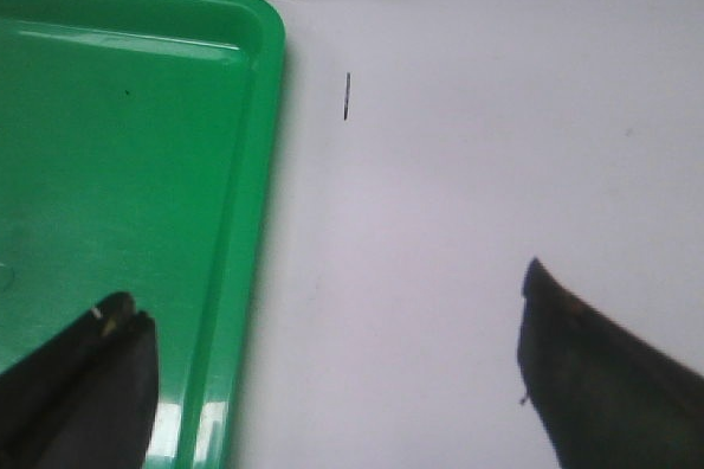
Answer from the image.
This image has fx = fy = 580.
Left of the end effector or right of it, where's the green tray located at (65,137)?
left
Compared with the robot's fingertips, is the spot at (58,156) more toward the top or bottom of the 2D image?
top
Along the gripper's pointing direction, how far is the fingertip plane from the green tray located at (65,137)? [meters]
~0.231 meters
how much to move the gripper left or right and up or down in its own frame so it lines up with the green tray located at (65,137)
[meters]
left by 0.156 meters, down by 0.032 meters
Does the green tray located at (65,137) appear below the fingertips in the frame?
no
